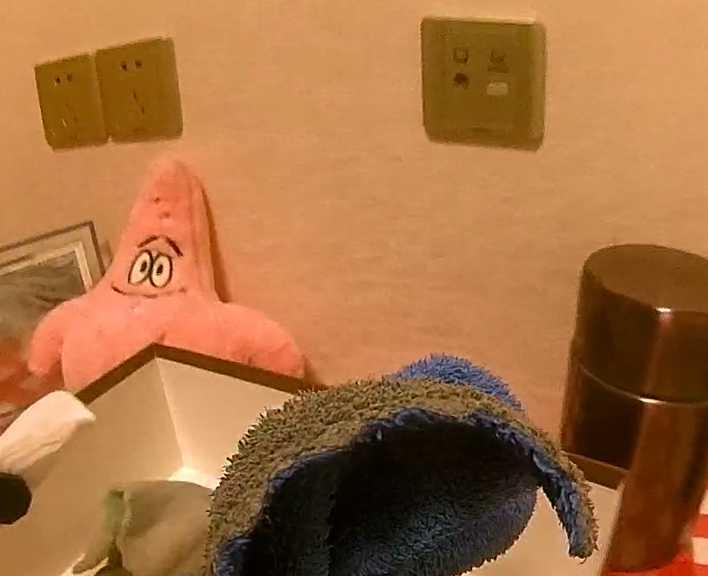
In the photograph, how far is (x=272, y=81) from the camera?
496 millimetres

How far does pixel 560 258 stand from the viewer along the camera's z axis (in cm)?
46.1

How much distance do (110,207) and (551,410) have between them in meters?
0.446

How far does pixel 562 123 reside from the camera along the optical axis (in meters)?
0.425

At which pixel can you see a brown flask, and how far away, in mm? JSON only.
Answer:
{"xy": [656, 395], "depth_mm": 337}

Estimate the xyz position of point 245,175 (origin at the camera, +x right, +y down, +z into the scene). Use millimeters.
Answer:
(-89, -96, 536)

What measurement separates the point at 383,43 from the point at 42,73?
13.63 inches

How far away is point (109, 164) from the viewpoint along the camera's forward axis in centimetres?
58.5

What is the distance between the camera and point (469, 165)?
463mm

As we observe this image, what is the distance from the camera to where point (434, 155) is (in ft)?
1.543

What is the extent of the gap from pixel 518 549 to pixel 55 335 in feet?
1.365

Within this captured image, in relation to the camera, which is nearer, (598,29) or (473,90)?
(598,29)

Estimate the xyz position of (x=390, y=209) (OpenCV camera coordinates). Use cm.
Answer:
(2.8, -6.1, 50.0)

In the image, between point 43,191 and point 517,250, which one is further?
point 43,191

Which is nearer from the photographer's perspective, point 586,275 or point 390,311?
point 586,275

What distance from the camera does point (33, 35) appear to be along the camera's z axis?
56.1 cm

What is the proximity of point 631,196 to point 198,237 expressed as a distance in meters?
0.341

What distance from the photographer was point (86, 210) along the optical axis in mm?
618
